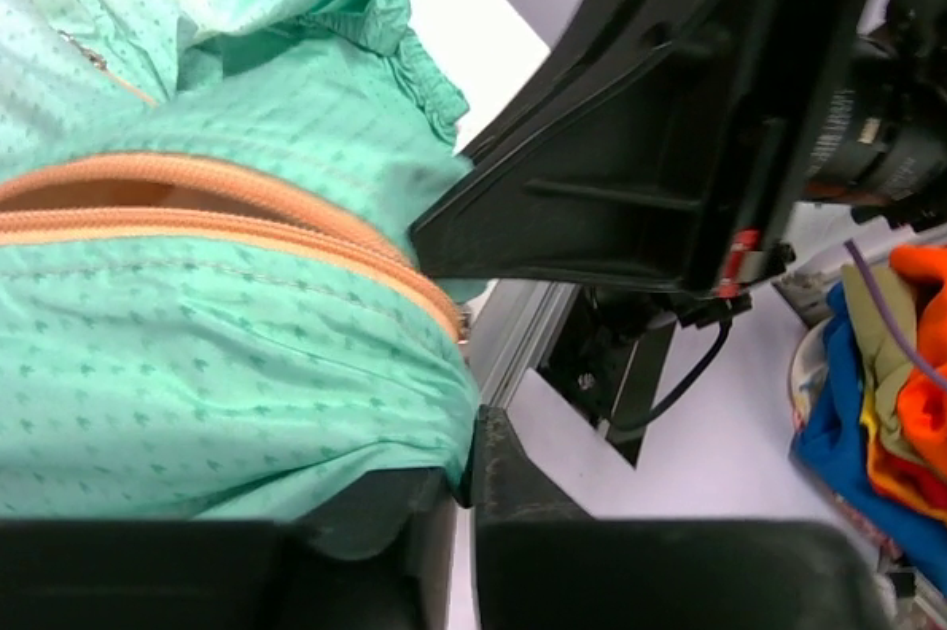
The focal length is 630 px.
In the photo, the teal cloth at pixel (182, 376) is found to the left of the gripper.
